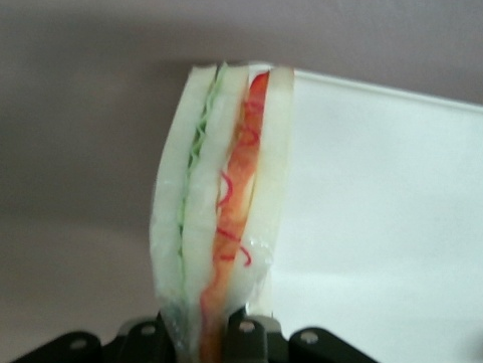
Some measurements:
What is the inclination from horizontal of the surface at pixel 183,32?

0 deg

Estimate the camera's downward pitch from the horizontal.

66 deg

